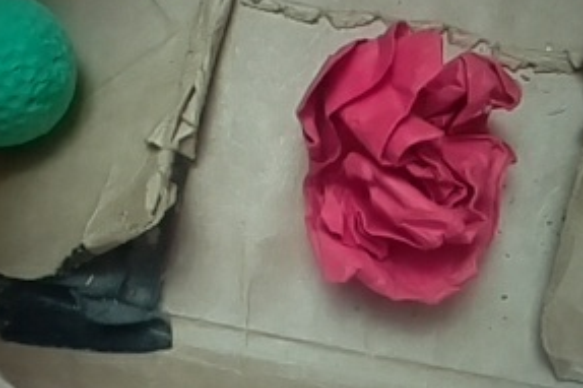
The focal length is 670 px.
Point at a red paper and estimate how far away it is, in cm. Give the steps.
Location: (409, 163)
Edges: (367, 285), (434, 30)
Size in pixels = √((434 − 367)² + (285 − 30)²) = 264 px
Real size ≈ 5.8 cm
Distance = focal length × real size / size in pixels = 670 × 5.8 / 264 = 14.7 cm
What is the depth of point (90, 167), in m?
0.190
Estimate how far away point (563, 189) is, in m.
0.175
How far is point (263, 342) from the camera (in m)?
0.181
